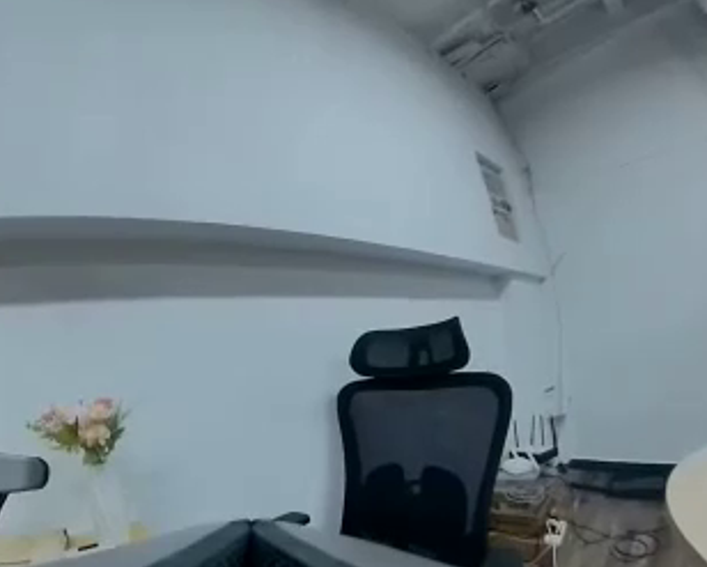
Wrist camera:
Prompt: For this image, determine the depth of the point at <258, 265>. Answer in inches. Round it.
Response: It's roughly 43 in from the lens.

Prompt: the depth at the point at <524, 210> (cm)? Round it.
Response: Around 258 cm.

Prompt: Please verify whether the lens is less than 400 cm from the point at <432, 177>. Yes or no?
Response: yes

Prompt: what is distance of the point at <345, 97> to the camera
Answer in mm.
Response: The camera is 1411 mm from the point at <345, 97>.

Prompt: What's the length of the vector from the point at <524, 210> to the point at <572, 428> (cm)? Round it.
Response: Roughly 163 cm.

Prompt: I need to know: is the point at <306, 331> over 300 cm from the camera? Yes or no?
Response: no

